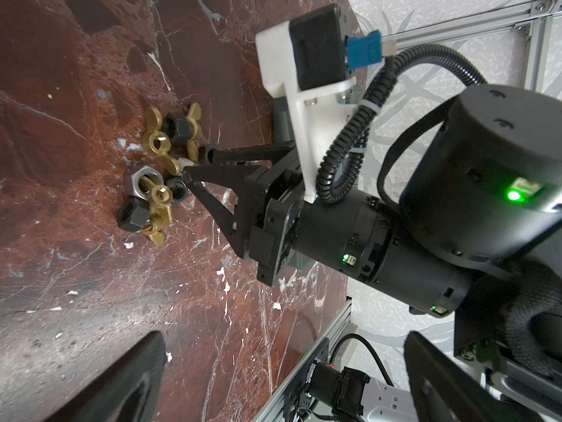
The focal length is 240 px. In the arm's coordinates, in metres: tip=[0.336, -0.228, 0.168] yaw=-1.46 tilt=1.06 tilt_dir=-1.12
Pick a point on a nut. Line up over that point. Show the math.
Nut: pixel (134, 211)
Going straight down, the gripper lands at: (105, 265)
Gap right in the picture ≈ 0.013 m
Gap up in the picture ≈ 0.038 m
Picture right, in the arm's axes = (cos(yaw), sin(yaw)) = (cos(-1.46), sin(-1.46)) = (0.111, -0.994)
Picture up, in the arm's axes = (-sin(yaw), cos(yaw)) = (0.994, 0.111)
Move = gap right × picture right + gap up × picture up = 0.013 × (0.111, -0.994) + 0.038 × (0.994, 0.111) = (0.039, -0.009) m
Goal = tip + move = (0.336, -0.228) + (0.039, -0.009) = (0.375, -0.237) m
Distance to move = √(0.039² + (-0.009)²) = 0.040 m
Lined up before the move (within 0.02 m)? 0.040 ≥ 0.02, so no
